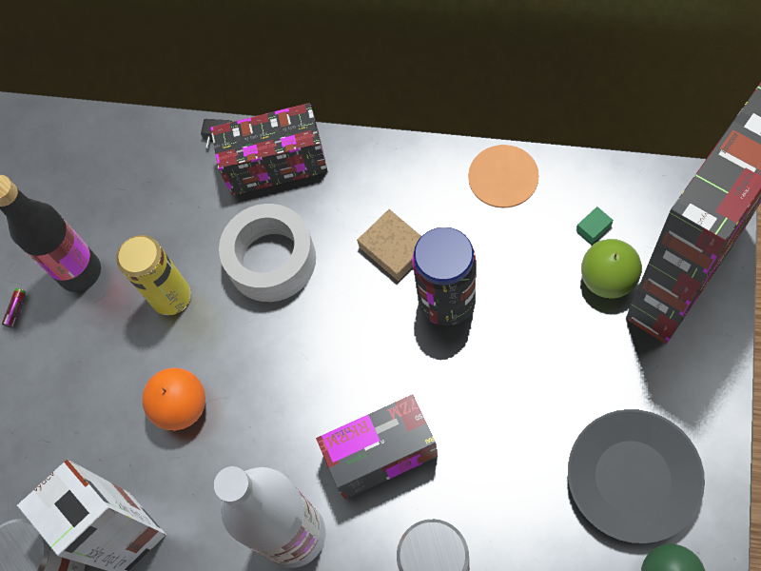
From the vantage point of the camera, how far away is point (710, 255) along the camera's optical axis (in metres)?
0.904

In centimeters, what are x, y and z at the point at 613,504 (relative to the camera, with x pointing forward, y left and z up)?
(106.4, -26.2, -24.7)

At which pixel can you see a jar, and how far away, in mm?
(445, 275), 1040 mm

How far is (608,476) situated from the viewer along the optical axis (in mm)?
1077

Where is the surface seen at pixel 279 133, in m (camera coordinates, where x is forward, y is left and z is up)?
(1.210, 0.130, 0.194)

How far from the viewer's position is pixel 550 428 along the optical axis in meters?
1.108

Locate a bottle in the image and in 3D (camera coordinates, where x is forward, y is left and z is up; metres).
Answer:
(48, 239), at (1.108, 0.388, 0.054)

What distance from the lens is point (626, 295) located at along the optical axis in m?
1.162

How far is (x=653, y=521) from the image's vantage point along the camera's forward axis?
1.048 metres

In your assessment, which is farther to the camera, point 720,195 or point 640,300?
point 640,300

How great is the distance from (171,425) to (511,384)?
40.4 centimetres

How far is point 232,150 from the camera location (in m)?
1.207

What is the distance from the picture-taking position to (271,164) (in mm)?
1218

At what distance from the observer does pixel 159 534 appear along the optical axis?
3.554ft

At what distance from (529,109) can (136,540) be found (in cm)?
83.6

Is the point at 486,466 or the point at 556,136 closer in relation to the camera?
the point at 486,466

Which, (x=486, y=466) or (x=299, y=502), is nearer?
(x=299, y=502)

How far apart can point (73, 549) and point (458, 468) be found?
1.411 ft

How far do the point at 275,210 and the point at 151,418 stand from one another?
0.298 m
